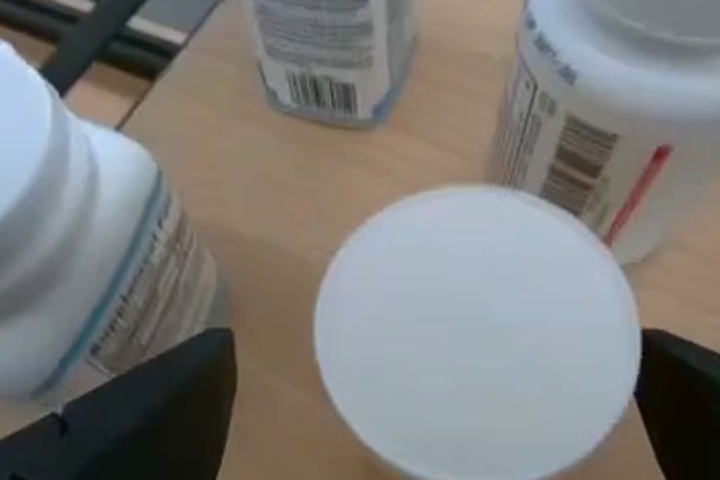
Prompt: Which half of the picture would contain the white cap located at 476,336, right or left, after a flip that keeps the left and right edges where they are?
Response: right

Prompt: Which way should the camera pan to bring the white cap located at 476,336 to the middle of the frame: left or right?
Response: right

